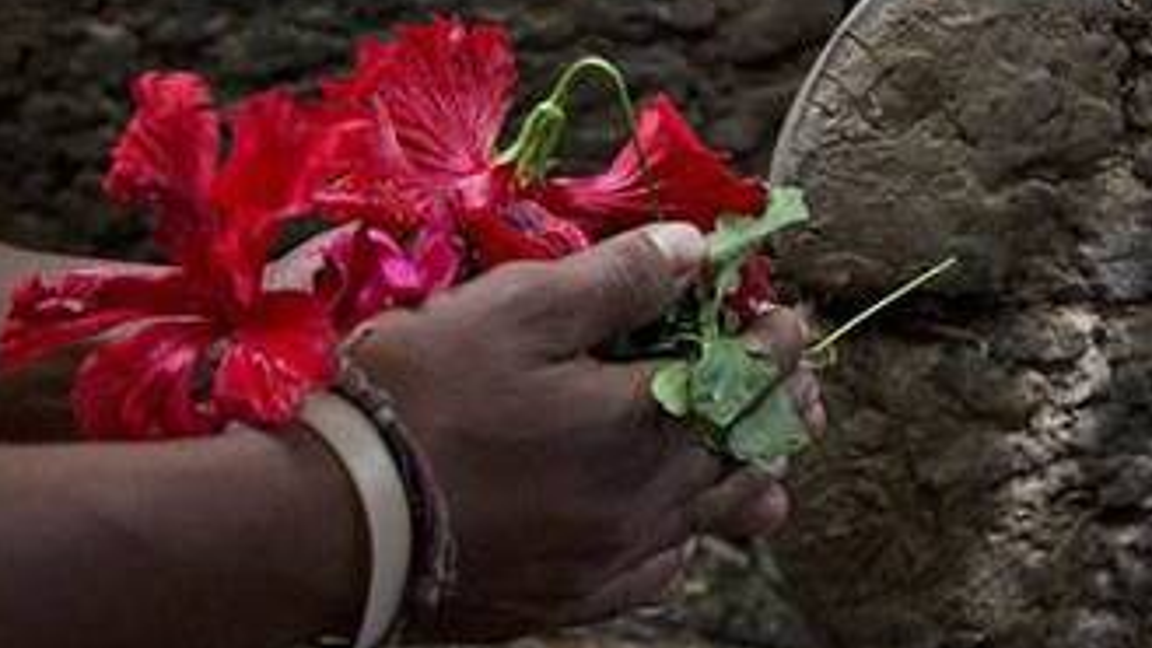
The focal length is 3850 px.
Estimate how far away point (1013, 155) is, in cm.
121.8
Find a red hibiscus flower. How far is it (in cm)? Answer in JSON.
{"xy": [208, 281], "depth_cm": 102.3}
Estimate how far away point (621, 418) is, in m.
1.015
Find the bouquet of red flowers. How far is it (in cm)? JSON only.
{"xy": [390, 236], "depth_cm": 105.3}
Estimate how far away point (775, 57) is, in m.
1.498
